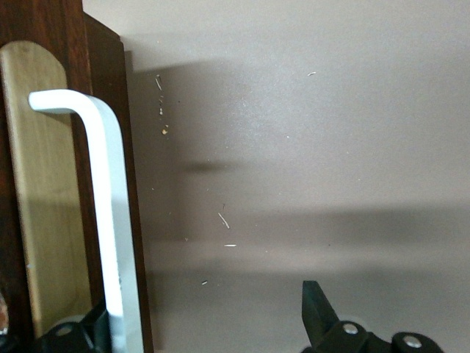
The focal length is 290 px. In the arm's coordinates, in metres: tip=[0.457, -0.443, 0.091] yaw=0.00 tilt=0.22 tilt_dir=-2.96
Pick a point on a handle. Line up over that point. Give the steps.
Handle: at (100, 120)
Going straight down, the gripper lands at: (249, 233)
Gap right in the picture: about -0.033 m
Gap up in the picture: about 0.092 m
Picture right, in the arm's axes = (cos(yaw), sin(yaw)) = (cos(0.00), sin(0.00)) = (1.000, 0.000)
Picture up, in the arm's axes = (-sin(yaw), cos(yaw)) = (0.000, 1.000)
Move = gap right * picture right + gap up * picture up = -0.033 * (1.000, 0.000) + 0.092 * (0.000, 1.000) = (-0.033, 0.092) m
New position = tip + move = (0.457, -0.443) + (-0.033, 0.092) = (0.424, -0.351) m
Length of the move = sqrt((-0.033)^2 + 0.092^2) = 0.098 m
Lined up to begin with (within 0.02 m)? 0.098 >= 0.02, so no
